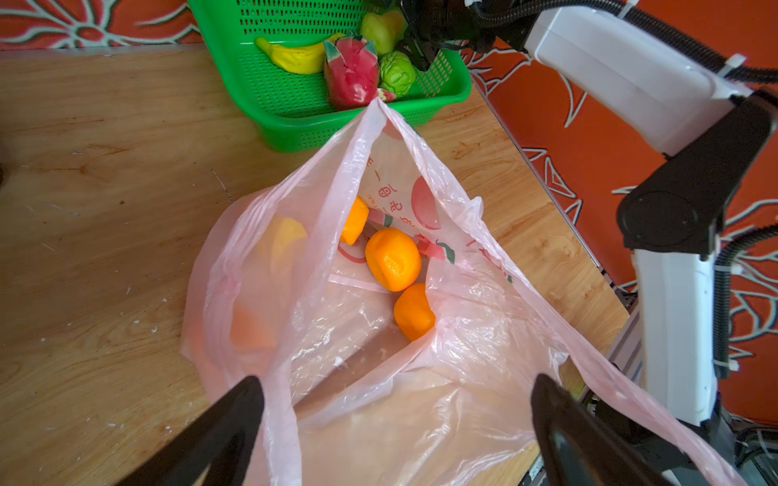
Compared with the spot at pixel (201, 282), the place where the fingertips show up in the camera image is lower.
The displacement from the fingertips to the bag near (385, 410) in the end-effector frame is 0.9 cm left, 23.1 cm down and 13.9 cm forward.
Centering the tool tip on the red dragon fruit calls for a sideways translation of 5.6 cm left.
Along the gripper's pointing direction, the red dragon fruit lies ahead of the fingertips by 40.0 cm.
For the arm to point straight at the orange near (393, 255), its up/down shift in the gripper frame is 8.2 cm down.
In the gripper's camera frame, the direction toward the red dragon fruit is up.
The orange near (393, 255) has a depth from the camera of 32.9 cm.
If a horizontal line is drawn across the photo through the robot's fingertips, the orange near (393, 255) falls above it.
